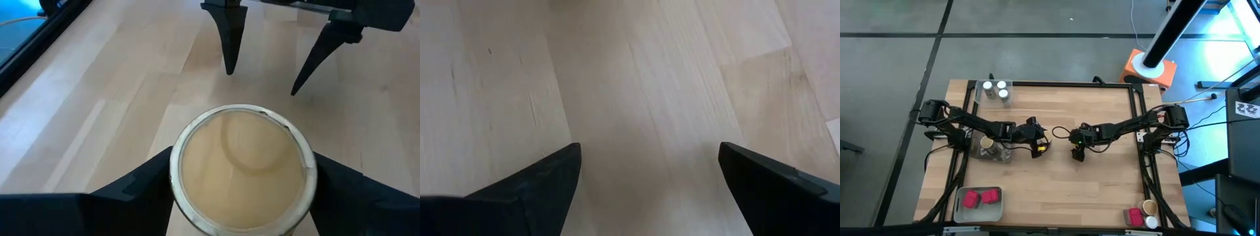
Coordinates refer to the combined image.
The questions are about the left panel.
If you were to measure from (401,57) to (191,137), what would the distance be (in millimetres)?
293

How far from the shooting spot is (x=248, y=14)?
331 mm

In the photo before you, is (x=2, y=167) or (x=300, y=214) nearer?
(x=300, y=214)

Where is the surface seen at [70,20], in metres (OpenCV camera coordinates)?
(-0.252, -0.179, 0.375)

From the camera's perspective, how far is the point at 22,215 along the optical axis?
0.118 feet

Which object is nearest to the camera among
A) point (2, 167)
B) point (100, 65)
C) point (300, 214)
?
point (300, 214)

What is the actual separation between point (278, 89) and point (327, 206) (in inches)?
7.25

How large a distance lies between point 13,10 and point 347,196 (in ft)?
11.371

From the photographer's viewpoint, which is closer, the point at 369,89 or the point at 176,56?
the point at 369,89

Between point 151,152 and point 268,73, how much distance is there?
164 mm

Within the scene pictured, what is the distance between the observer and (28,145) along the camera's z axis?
0.240 metres

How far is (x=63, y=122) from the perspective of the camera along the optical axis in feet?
0.829

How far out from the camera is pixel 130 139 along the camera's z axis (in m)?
0.230

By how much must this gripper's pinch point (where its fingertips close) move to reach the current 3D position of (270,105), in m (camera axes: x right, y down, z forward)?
(0.054, -0.035, 0.123)

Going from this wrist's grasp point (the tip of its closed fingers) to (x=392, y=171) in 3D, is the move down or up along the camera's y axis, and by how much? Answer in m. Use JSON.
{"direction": "down", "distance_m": 0.025}

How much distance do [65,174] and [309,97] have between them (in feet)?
0.889

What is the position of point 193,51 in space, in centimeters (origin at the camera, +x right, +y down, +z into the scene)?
(-2.5, -9.5, 29.6)

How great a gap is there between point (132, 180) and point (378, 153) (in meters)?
0.215

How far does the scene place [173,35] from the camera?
324 millimetres

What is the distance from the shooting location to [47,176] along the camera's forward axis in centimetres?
21.6

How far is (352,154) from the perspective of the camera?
0.193 metres

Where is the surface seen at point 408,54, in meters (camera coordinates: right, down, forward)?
(0.233, -0.078, 0.250)

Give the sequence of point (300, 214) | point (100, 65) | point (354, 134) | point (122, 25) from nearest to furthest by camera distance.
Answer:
1. point (300, 214)
2. point (354, 134)
3. point (100, 65)
4. point (122, 25)

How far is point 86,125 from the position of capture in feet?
0.810

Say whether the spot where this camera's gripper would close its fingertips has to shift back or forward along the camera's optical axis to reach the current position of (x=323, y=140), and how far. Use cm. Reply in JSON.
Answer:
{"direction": "forward", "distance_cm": 9.5}

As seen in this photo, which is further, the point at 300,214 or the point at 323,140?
the point at 323,140

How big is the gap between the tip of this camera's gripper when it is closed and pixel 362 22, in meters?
0.141
